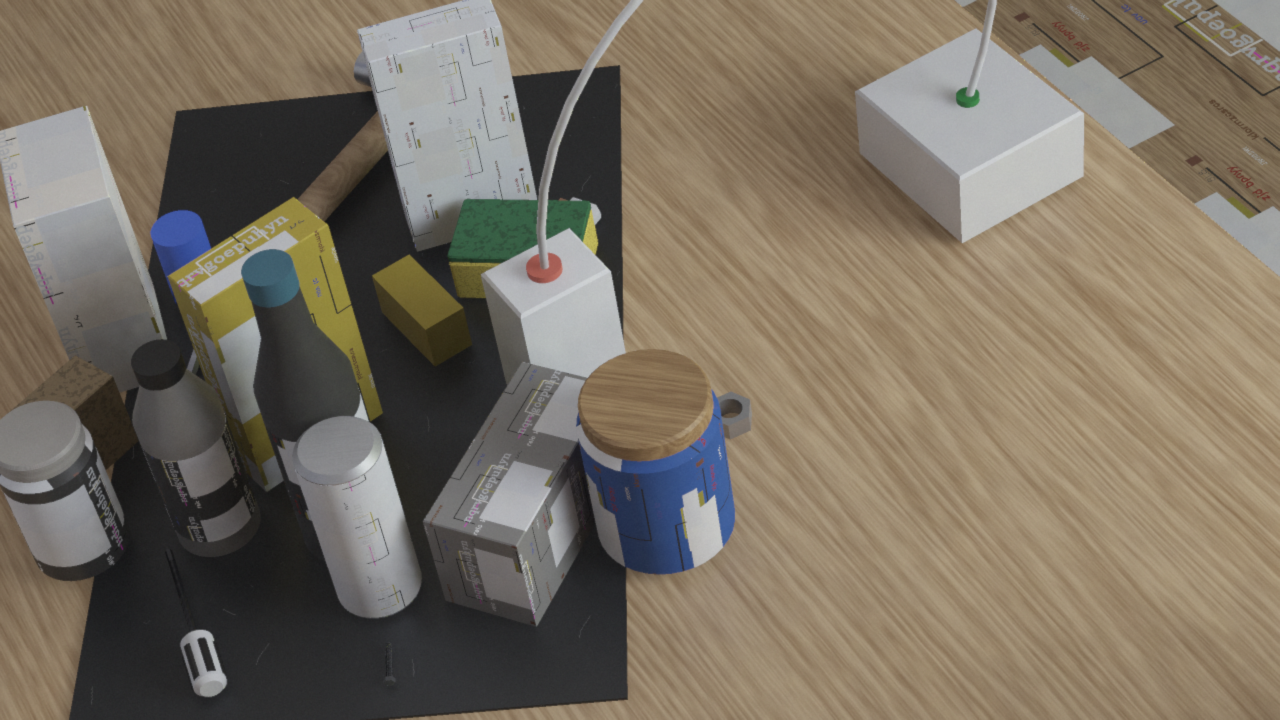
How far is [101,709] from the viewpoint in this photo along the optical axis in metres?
1.507

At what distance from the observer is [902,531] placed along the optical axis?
5.017 feet

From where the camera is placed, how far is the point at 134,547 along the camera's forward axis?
5.228ft

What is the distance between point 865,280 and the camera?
1.681 meters

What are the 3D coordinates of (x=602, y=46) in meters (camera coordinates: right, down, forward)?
(-0.021, -0.179, 1.424)

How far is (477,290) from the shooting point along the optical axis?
1704mm

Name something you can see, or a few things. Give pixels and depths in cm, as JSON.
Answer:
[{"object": "box", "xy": [447, 113], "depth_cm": 167.4}, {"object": "jar", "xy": [60, 492], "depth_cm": 151.5}]

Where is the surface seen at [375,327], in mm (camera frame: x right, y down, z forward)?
(-180, -22, 1704)

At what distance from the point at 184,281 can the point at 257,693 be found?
0.825 feet

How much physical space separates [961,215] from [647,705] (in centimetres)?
42.0

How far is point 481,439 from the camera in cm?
151.5

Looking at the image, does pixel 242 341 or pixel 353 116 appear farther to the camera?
pixel 353 116

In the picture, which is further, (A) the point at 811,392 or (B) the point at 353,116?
(B) the point at 353,116

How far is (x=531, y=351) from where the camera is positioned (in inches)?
61.73

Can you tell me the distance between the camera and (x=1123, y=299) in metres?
1.640

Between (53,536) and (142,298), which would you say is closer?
(53,536)

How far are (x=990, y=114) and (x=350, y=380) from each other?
19.33 inches

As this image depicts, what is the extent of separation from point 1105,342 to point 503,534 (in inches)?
16.78
